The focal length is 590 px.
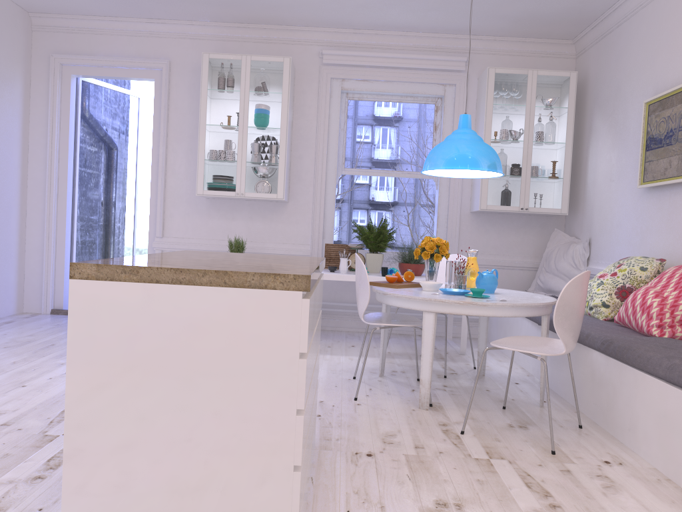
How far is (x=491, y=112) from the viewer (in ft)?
17.7

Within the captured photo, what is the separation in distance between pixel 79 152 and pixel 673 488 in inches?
231

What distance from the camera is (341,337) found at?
5.44m

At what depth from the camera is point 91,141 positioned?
20.5ft

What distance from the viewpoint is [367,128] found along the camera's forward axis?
596 cm

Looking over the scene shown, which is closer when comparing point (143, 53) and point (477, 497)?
point (477, 497)

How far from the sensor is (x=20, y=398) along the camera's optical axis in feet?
10.2

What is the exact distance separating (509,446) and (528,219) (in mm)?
3467

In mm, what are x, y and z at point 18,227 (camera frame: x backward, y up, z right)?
(-5754, 276, -3137)

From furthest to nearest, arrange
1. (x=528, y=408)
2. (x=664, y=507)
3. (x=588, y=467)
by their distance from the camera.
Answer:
(x=528, y=408) > (x=588, y=467) > (x=664, y=507)

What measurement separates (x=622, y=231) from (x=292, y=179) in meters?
3.00

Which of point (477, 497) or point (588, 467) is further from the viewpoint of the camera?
point (588, 467)

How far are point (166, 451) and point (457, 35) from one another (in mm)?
5129

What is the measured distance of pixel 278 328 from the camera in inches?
63.0

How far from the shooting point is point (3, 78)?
5370 millimetres

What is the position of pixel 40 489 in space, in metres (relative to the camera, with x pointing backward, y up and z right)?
(-2.09, -0.82, -1.07)

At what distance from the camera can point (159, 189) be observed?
583 centimetres

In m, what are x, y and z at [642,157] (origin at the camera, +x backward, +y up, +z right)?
(-4.24, 0.70, 2.16)

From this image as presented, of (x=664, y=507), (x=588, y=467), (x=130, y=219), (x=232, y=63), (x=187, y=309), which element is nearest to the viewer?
(x=187, y=309)

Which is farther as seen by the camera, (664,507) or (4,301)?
(4,301)

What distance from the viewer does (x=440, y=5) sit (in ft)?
16.5

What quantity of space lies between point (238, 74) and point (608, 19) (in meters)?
3.25

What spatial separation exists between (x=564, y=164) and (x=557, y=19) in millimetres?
1268
